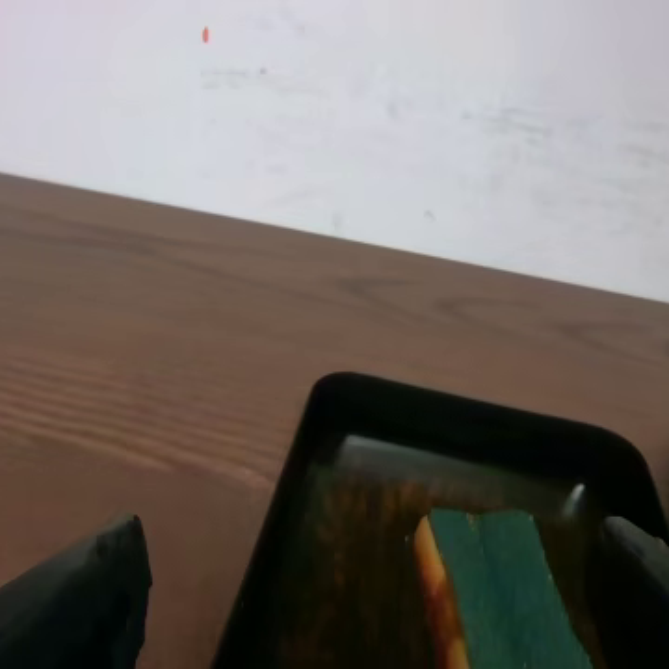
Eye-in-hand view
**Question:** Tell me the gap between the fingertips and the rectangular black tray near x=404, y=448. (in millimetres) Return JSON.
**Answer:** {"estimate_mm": 263}

